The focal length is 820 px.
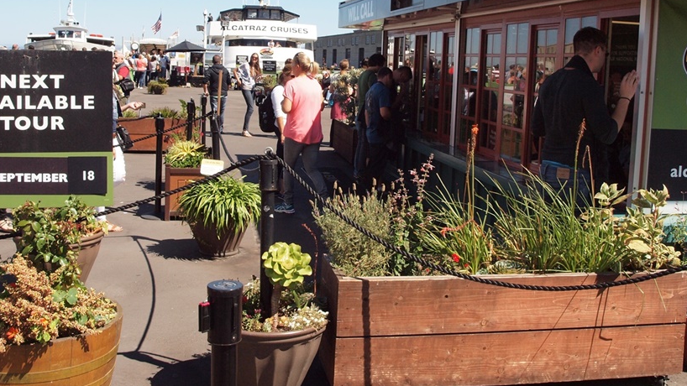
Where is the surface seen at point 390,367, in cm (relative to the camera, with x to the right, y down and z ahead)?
(27, 98, 459)

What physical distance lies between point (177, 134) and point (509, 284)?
7.56 metres

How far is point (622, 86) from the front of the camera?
5.42 m

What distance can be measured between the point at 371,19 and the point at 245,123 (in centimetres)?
809

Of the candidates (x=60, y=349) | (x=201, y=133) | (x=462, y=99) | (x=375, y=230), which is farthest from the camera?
(x=201, y=133)

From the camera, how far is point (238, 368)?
445 cm

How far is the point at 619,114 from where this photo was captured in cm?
543

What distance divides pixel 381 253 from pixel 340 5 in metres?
9.33

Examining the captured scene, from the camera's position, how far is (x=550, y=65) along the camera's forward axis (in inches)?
288

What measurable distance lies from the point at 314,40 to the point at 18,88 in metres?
35.4

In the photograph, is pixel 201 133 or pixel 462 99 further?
pixel 201 133

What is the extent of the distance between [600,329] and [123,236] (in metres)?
5.46

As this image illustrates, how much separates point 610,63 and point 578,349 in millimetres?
3090

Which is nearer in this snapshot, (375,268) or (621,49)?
(375,268)

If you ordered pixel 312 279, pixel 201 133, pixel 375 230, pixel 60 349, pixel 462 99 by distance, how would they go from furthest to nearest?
pixel 201 133 → pixel 462 99 → pixel 312 279 → pixel 375 230 → pixel 60 349

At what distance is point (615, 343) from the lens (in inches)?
188

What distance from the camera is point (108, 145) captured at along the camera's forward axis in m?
5.03

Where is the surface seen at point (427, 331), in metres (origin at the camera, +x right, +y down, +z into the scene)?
(0.47, 0.77, 4.57)

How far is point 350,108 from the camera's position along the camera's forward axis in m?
14.5

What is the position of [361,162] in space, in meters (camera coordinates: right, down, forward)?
(0.24, -0.40, 10.67)

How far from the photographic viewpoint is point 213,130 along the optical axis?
9.91 m

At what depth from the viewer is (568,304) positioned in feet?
15.3

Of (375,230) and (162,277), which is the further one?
(162,277)
